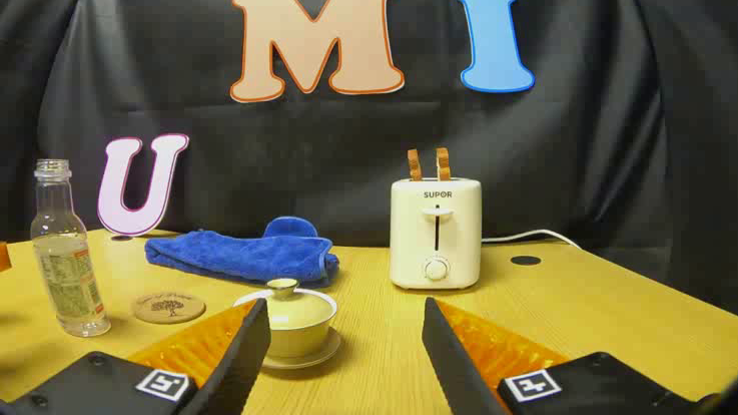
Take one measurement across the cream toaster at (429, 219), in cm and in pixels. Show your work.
Physical span ≈ 12.6 cm
Edges: (390, 219), (482, 219)
Apparent span = 482 - 390 = 92 px
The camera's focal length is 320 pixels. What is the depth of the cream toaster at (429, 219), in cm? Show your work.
Depth = focal length × physical span / apparent span = 320 × 12.6 / 92 = 43.8 cm
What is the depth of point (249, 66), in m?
0.678
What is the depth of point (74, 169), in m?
0.757
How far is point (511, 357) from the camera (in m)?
0.086
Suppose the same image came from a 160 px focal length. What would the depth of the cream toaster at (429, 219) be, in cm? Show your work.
Depth = focal length × physical span / apparent span = 160 × 12.6 / 92 = 21.9 cm
